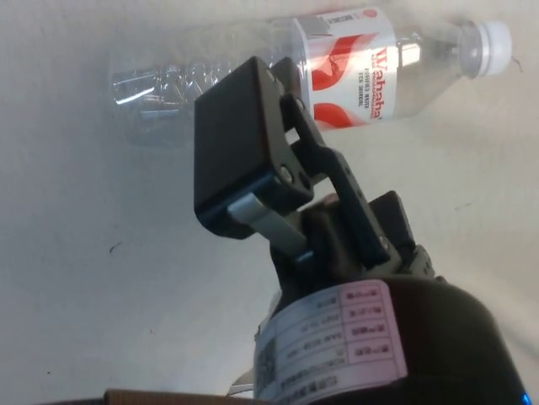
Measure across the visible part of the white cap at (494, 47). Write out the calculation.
Actual span ≈ 2.9 cm
Edges: (493, 21), (495, 73)
Span in pixels = √((495 − 493)² + (73 − 21)²) = 52 px
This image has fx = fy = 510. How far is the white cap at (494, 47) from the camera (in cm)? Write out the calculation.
Depth = focal length × actual span / span in pixels = 510 × 2.9 / 52 = 28.4 cm
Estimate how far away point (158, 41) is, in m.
0.315
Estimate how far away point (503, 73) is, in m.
0.356
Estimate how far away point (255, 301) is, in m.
0.503
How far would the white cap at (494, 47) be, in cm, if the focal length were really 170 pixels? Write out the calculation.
Depth = focal length × actual span / span in pixels = 170 × 2.9 / 52 = 9.5 cm
